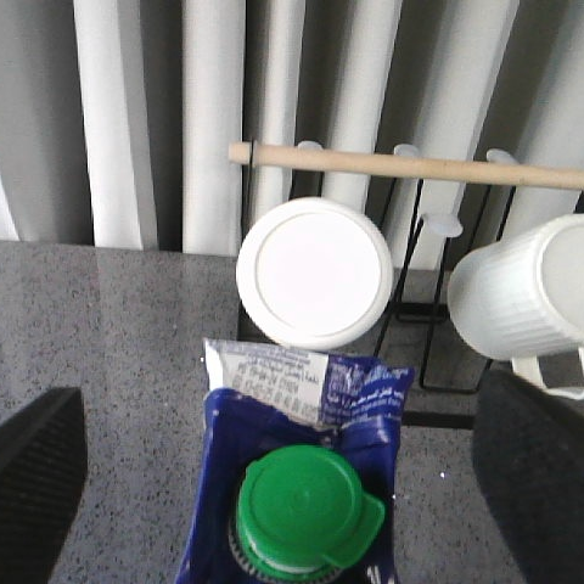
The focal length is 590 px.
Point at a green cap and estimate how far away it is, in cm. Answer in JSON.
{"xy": [307, 504], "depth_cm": 14.4}
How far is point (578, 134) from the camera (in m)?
0.50
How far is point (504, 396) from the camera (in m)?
0.09
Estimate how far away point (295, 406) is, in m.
0.17
